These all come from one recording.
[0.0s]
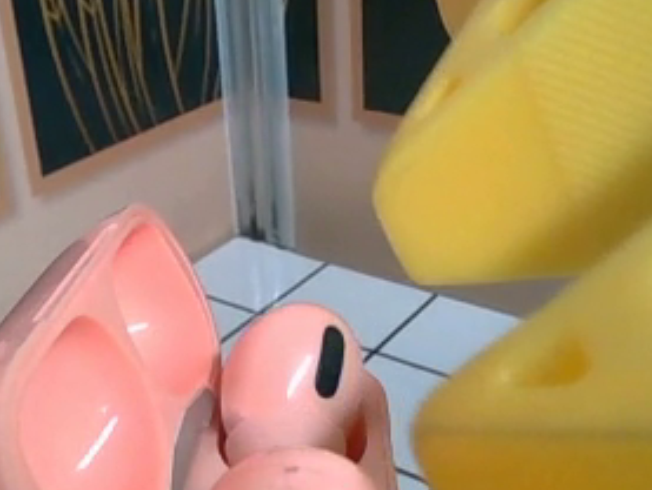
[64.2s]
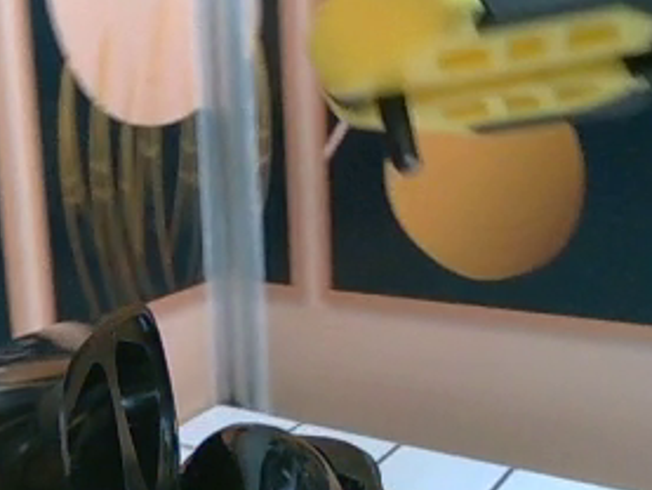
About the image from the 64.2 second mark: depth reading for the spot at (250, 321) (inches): 37.4
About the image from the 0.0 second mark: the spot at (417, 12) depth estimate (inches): 28.7
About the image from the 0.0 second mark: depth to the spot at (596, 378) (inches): 2.2
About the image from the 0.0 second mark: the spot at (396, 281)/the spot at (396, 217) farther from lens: spot at (396, 281)
